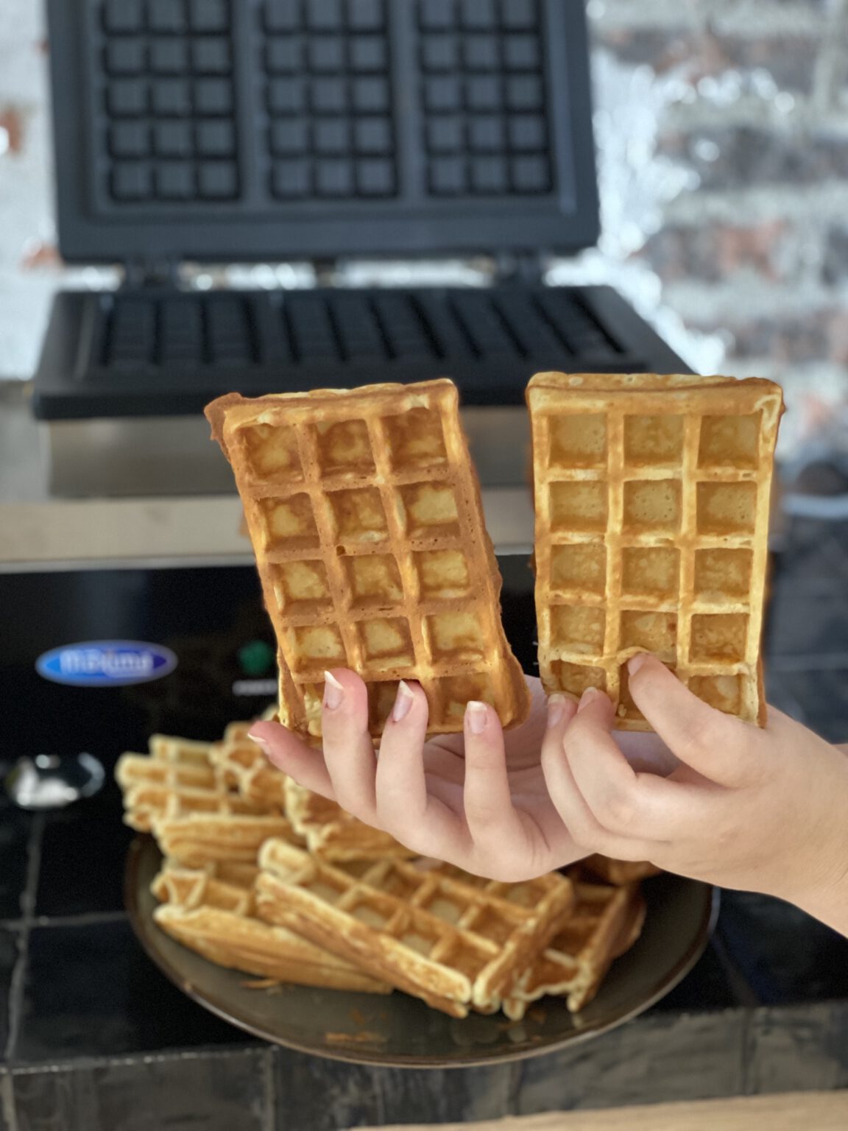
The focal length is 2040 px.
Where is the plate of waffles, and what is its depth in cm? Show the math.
Position in the image: (379, 922)
Edges: (130, 858), (668, 989)
Apparent size = √((668 - 130)² + (989 - 858)²) = 554 px
True size ≈ 27.6 cm
Depth = focal length × true size / apparent size = 2040 × 27.6 / 554 = 101.6 cm
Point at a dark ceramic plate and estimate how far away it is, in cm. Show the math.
Position in the image: (411, 1018)
Edges: (185, 991), (696, 959)
Apparent size = √((696 - 185)² + (991 - 959)²) = 512 px
True size ≈ 24.7 cm
Depth = focal length × true size / apparent size = 2040 × 24.7 / 512 = 98.4 cm
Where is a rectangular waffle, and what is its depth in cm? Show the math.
Position in the image: (372, 550)
Edges: (297, 394), (457, 730)
Apparent size = √((457 - 297)² + (730 - 394)²) = 372 px
True size ≈ 14.9 cm
Depth = focal length × true size / apparent size = 2040 × 14.9 / 372 = 81.7 cm
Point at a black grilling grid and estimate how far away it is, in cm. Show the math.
Position in the image: (344, 328)
Edges: (95, 333), (601, 328)
Apparent size = √((601 - 95)² + (333 - 328)²) = 506 px
True size ≈ 30.2 cm
Depth = focal length × true size / apparent size = 2040 × 30.2 / 506 = 121.8 cm
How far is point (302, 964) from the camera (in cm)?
100.6
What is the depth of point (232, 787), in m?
1.152
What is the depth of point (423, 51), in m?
1.325
